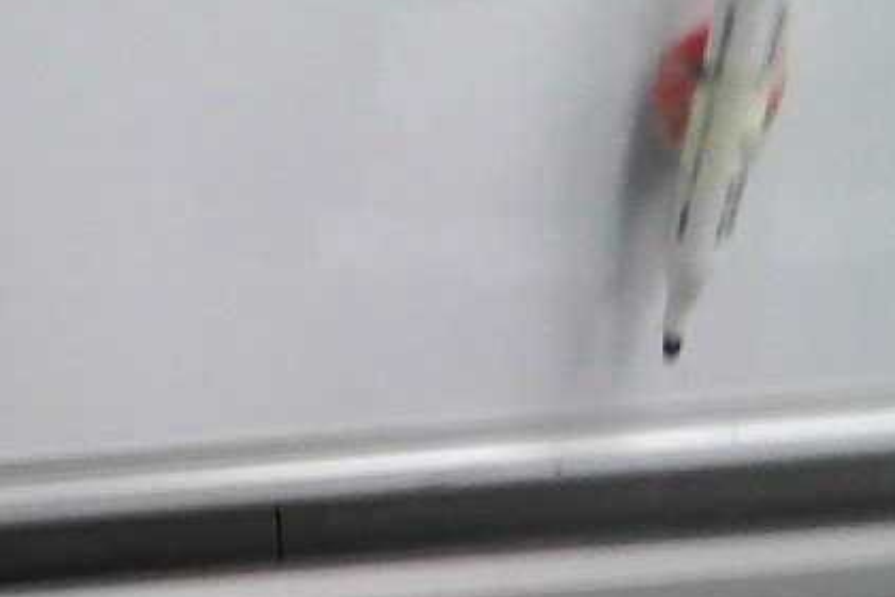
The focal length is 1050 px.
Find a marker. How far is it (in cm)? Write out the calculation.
Position in the image: (742, 71)
Opposite edges: (685, 139), (756, 157)
Size in pixels = sqrt((756 - 685)^2 + (157 - 139)^2) = 73 px
Actual size: about 1.6 cm
Distance = focal length * actual size / size in pixels = 1050 * 1.6 / 73 = 23.0 cm
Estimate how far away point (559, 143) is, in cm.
25.5
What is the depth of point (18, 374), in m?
0.279
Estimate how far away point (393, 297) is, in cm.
27.2
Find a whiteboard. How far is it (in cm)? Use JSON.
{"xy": [33, 201], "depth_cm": 25.6}
